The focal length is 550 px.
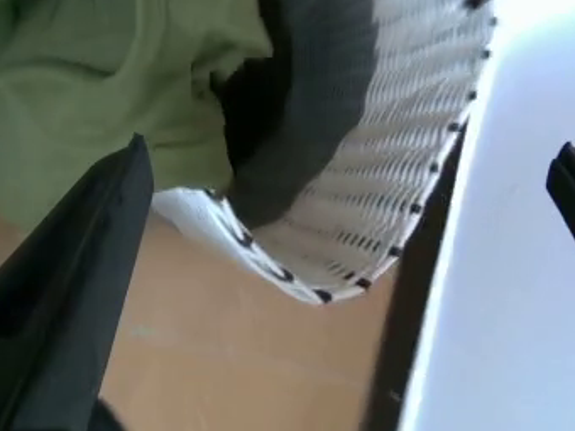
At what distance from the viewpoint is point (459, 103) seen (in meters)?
0.396

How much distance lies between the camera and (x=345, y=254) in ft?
1.305

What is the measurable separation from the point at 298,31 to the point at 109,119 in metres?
0.400

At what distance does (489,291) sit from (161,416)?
481 millimetres

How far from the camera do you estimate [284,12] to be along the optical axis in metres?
0.607

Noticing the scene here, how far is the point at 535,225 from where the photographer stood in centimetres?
75.1

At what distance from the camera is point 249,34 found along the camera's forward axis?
0.226m

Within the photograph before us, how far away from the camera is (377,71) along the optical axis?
0.498 m

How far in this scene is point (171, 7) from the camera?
19.7cm

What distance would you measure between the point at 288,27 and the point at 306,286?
14.46 inches

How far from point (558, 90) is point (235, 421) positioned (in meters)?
0.664

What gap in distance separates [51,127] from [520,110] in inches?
29.36

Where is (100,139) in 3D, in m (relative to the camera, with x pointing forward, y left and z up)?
(0.250, 0.083, 0.034)

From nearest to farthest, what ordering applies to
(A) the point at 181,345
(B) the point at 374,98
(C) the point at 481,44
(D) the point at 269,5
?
(C) the point at 481,44 < (B) the point at 374,98 < (D) the point at 269,5 < (A) the point at 181,345

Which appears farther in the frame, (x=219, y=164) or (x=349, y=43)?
(x=349, y=43)

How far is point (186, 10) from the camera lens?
200mm

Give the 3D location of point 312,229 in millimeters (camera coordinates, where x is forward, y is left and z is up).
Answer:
(453, -21, -11)

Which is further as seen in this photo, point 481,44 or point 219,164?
point 481,44

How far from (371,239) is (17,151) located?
23.3cm

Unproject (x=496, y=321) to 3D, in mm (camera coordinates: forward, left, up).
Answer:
(764, -292, -149)

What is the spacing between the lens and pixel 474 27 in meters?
0.401

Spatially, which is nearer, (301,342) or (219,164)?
(219,164)

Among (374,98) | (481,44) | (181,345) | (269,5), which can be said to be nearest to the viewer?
(481,44)
